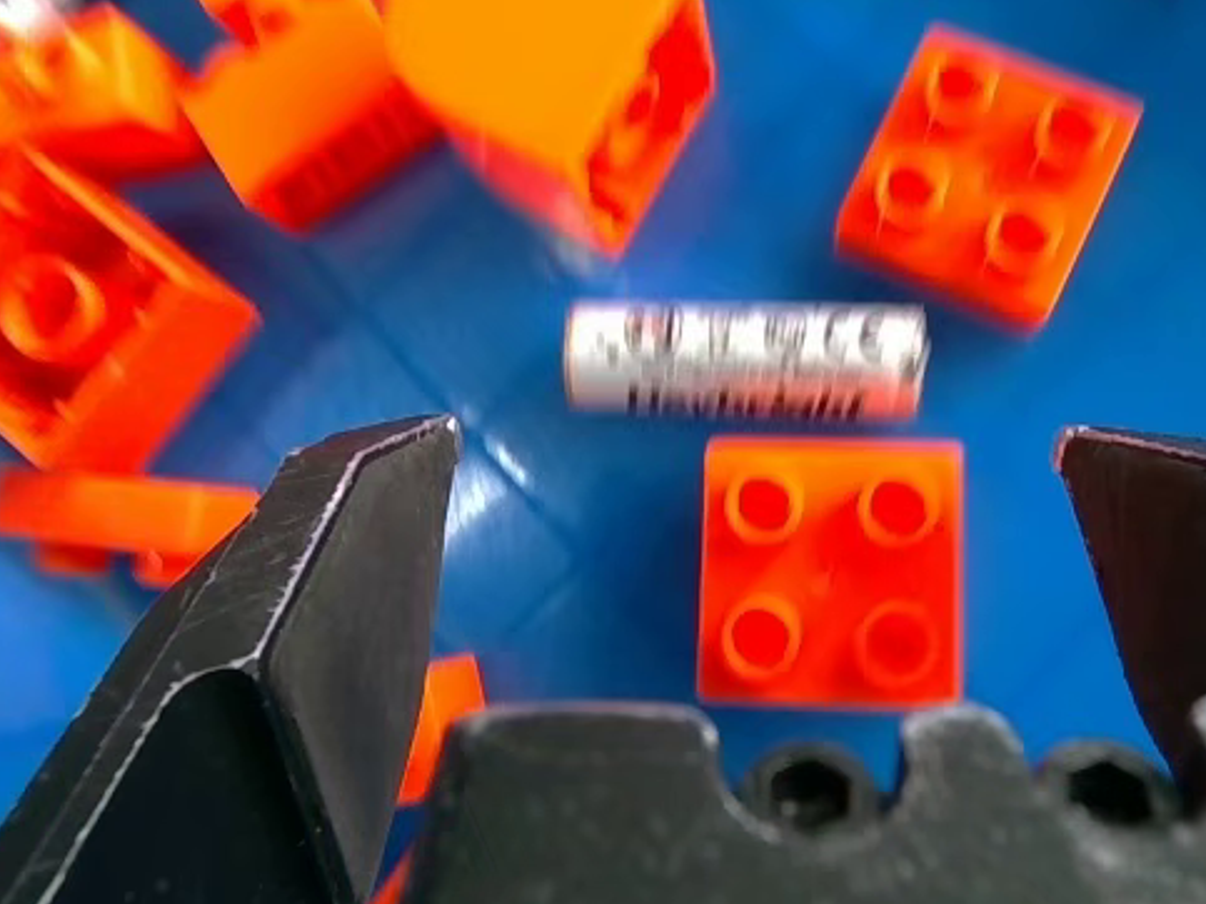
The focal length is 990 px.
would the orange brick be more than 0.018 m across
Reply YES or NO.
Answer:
YES
